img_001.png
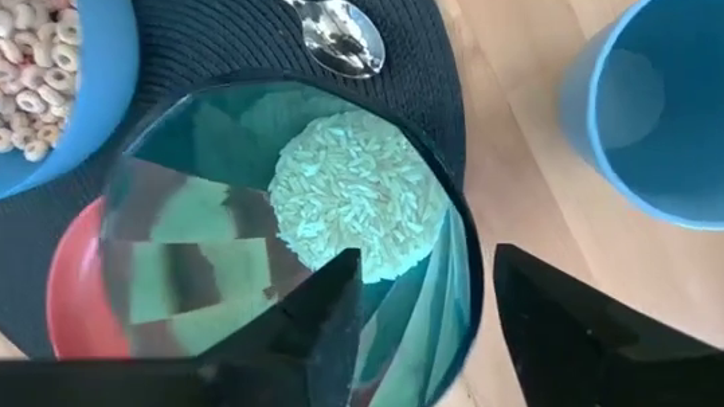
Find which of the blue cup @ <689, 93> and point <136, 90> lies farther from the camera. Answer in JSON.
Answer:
{"estimate": "point <136, 90>"}
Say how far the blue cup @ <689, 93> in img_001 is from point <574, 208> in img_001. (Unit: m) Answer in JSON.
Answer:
{"estimate_m": 0.07}
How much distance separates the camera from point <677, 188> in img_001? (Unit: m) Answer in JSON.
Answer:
{"estimate_m": 0.15}
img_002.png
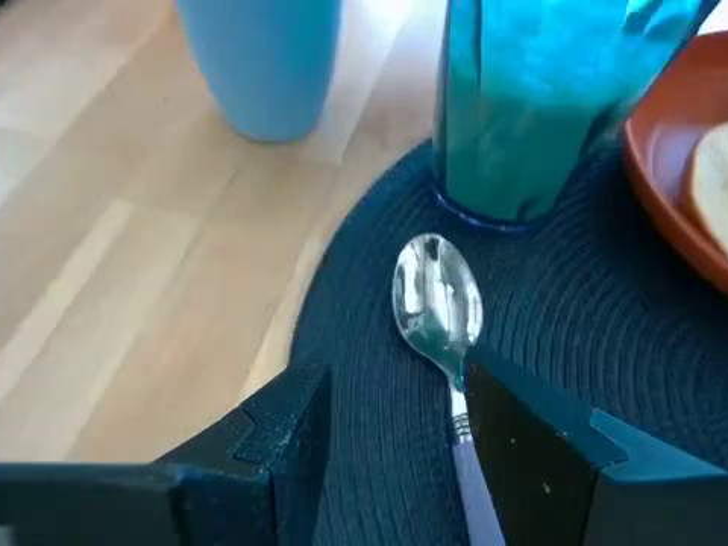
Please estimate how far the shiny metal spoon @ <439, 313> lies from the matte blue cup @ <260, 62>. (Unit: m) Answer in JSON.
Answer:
{"estimate_m": 0.13}
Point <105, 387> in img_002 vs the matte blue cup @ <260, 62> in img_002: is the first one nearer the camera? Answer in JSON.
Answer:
{"estimate": true}
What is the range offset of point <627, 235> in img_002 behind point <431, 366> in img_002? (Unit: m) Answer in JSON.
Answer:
{"estimate_m": 0.04}
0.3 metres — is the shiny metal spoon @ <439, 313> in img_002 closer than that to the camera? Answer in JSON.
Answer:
{"estimate": true}
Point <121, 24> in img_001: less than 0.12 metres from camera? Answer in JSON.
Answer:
{"estimate": false}
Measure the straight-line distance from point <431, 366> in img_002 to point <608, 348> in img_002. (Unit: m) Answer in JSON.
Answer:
{"estimate_m": 0.07}
